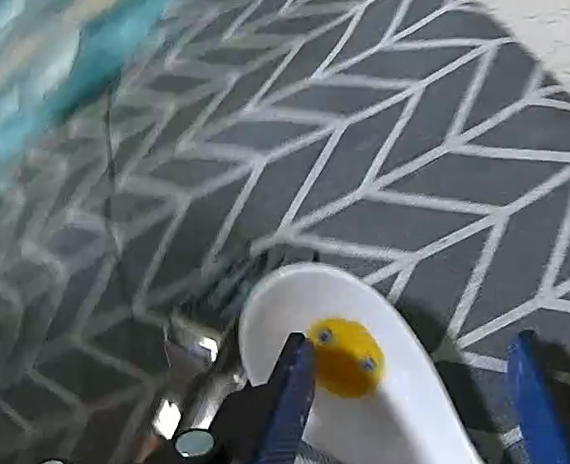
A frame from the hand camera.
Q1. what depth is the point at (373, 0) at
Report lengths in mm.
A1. 185 mm, roughly.

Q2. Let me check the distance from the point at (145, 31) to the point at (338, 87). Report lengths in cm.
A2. About 12.6 cm, straight-line.

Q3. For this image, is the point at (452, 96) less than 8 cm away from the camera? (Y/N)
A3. N

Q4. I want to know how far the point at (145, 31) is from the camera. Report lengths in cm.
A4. Roughly 23.8 cm.

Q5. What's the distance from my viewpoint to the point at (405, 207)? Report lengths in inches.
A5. The depth is 5.4 in.

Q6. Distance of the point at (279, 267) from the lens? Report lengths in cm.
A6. Close to 14.1 cm.

